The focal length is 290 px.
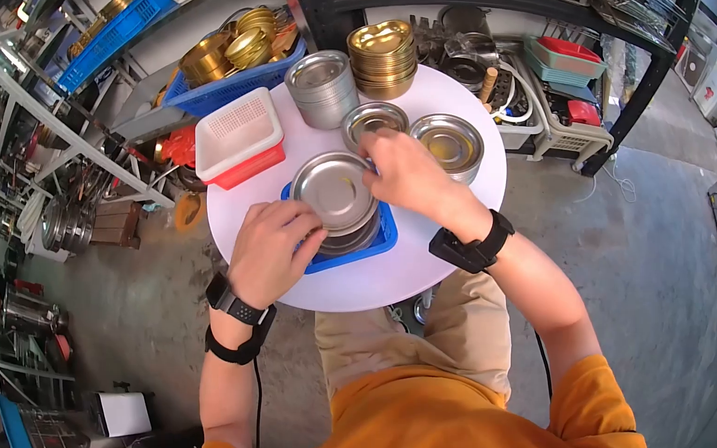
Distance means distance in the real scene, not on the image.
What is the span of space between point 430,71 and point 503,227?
48.2cm

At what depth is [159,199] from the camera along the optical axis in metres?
1.41

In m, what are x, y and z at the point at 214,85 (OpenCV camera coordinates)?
(-0.439, -0.425, 0.717)

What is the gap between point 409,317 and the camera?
3.293 ft

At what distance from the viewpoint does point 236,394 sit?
0.29m

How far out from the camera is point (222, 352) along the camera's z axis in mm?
280

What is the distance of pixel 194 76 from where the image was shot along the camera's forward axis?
0.77 metres

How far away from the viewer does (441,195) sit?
0.901ft

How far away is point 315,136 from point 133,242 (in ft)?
5.69

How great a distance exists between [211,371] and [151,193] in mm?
1488

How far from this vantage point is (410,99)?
1.856 feet

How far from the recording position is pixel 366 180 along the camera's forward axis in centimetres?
34.0

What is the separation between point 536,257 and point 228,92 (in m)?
0.99

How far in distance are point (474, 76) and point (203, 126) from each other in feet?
2.50

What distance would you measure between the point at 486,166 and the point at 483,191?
0.178ft

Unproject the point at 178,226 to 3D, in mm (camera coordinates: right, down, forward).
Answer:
(-1066, 13, 1451)

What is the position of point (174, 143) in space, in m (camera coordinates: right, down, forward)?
(-0.973, -0.432, 1.239)

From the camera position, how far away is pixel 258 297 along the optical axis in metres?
0.28
